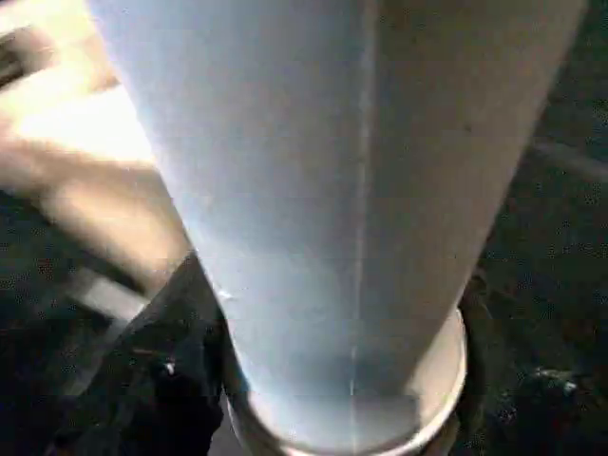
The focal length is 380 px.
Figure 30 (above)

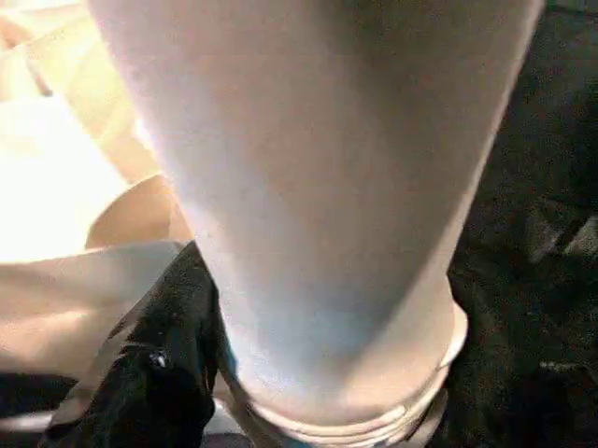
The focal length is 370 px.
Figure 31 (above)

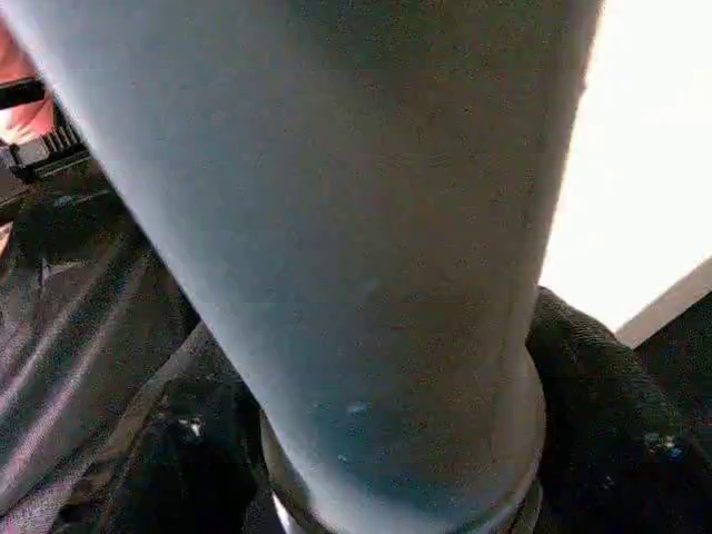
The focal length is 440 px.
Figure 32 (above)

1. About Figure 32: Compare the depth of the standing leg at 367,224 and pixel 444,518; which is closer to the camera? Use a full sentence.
When the standing leg at 367,224 and pixel 444,518 are compared by distance to the camera, the closer is the standing leg at 367,224.
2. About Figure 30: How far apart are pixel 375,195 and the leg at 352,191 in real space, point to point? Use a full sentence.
The estimated distance from the leg at 352,191 to pixel 375,195 is 0.003 metres.
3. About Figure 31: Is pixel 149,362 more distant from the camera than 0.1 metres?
No
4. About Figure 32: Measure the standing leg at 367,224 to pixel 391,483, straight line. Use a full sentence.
As the crow flies, the standing leg at 367,224 to pixel 391,483 is 0.048 metres.
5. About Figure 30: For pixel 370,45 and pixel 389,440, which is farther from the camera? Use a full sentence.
Between pixel 370,45 and pixel 389,440, the greater distance from the camera belongs to pixel 389,440.
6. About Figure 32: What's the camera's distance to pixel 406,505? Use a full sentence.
Looking through the camera, pixel 406,505 is about 0.074 metres away.
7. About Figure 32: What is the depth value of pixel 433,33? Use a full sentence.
Relative to the camera, pixel 433,33 sits at a depth of 0.035 metres.
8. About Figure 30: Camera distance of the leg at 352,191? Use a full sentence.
The z-distance from the camera to the leg at 352,191 is 0.045 metres.
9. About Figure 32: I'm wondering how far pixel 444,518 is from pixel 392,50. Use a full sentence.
The distance separating pixel 392,50 and pixel 444,518 is roughly 0.074 metres.
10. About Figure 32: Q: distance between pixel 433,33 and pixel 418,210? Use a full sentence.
The vector from pixel 433,33 to pixel 418,210 has a length of 0.015 metres.
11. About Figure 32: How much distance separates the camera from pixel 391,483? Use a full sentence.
In camera coordinates, pixel 391,483 has a depth of 0.071 metres.
